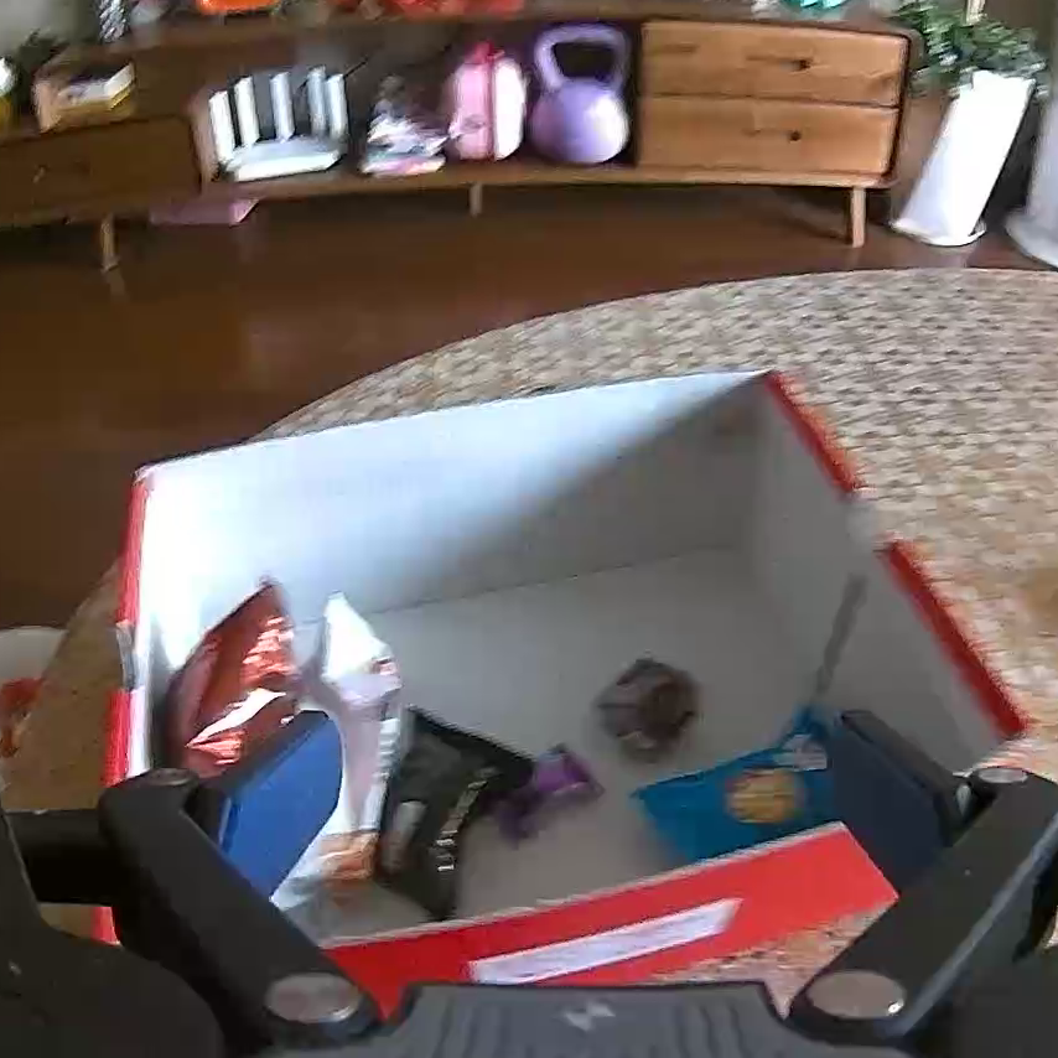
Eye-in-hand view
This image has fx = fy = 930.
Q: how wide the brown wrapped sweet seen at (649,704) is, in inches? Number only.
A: 1.7
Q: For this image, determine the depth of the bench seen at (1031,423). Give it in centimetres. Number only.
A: 57.1
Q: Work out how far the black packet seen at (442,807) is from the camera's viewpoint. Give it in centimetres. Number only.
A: 32.8
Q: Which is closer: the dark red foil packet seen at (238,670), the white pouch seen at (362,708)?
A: dark red foil packet
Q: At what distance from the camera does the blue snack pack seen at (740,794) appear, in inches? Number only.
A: 12.9
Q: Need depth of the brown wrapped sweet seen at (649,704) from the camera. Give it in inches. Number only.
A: 14.7
